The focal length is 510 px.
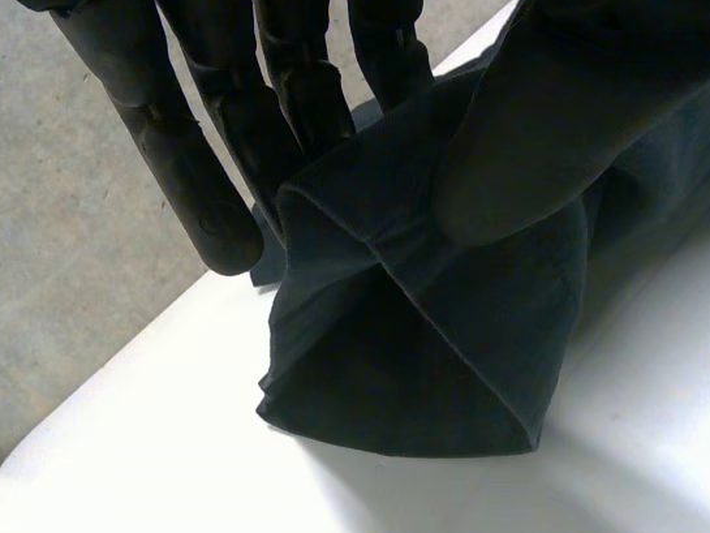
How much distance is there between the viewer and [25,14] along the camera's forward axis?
543 mm

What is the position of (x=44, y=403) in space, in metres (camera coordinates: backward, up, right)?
(-0.622, -0.165, -0.374)

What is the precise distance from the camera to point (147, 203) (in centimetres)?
62.8

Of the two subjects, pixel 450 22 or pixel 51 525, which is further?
pixel 450 22

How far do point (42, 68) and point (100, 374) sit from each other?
355mm

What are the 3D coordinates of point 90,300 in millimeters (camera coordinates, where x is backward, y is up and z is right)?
(-622, -41, -319)

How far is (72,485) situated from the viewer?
1.590 ft

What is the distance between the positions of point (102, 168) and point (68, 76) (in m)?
0.10

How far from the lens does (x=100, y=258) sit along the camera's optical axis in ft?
2.03

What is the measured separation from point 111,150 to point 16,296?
19.9 centimetres

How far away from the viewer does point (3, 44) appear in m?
0.54

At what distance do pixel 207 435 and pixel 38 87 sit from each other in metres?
0.42

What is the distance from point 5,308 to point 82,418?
0.16 m

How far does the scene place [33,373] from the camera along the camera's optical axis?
611 mm

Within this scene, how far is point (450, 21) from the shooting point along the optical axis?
2.463 ft

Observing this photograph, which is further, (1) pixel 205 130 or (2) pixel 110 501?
(1) pixel 205 130

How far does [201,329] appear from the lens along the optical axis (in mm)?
575

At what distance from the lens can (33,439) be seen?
0.60 meters

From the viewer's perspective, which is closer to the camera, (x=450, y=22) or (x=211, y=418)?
(x=211, y=418)

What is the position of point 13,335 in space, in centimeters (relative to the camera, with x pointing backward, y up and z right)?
(-59.6, -8.0, -39.5)

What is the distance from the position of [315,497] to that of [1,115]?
1.698ft
